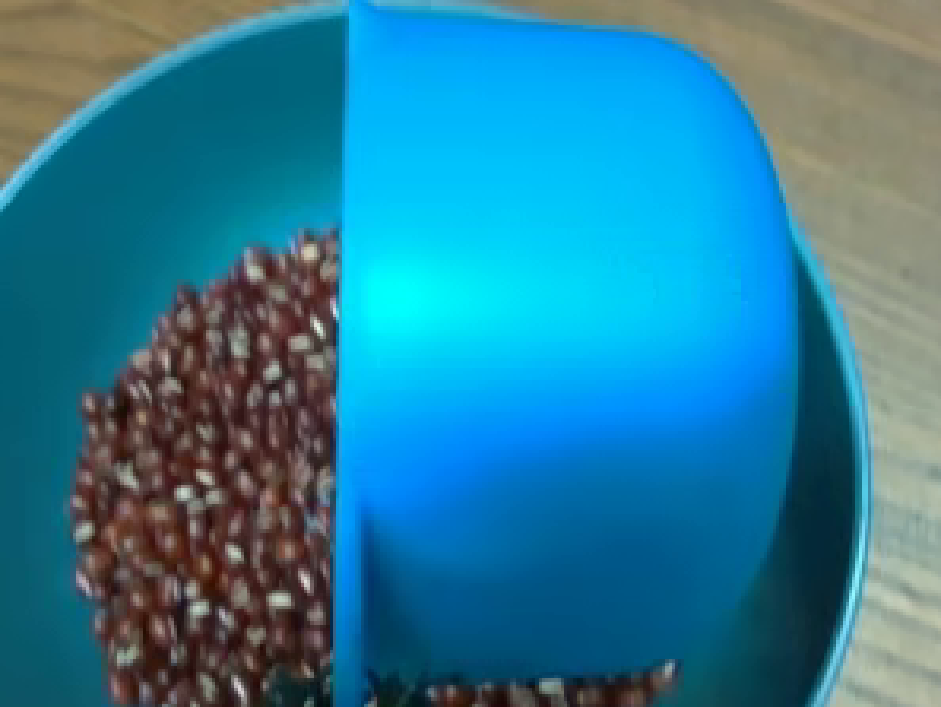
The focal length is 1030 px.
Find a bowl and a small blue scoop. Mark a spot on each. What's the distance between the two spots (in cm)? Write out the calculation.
Bowl: at (185, 172), depth ≈ 21.8 cm
Small blue scoop: at (565, 283), depth ≈ 9.6 cm
Offset across the image ≈ 6.6 cm
Depth offset = 21.8 − 9.6 = 12.2 cm
Total distance = √(offset across the image² + depth offset²) = √(6.6² + 12.2²) = 13.9 cm
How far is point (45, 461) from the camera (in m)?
0.222
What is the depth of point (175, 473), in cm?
22.4
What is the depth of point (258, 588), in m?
0.217
